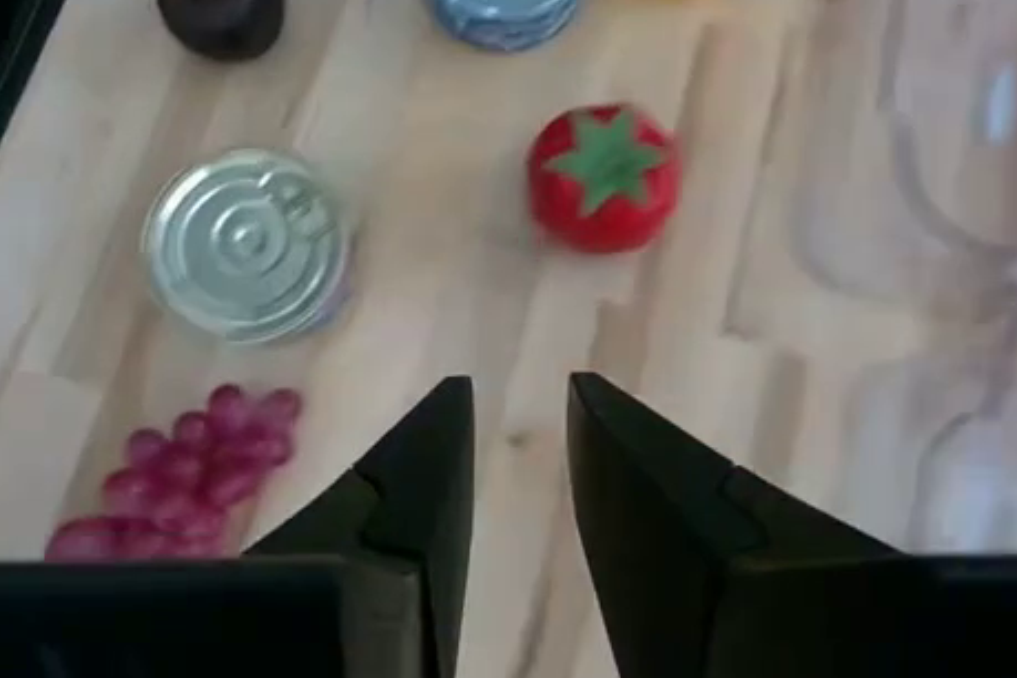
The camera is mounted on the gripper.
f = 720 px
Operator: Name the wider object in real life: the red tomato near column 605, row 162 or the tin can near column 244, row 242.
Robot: tin can
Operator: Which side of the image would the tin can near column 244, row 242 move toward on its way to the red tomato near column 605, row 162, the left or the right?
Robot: right
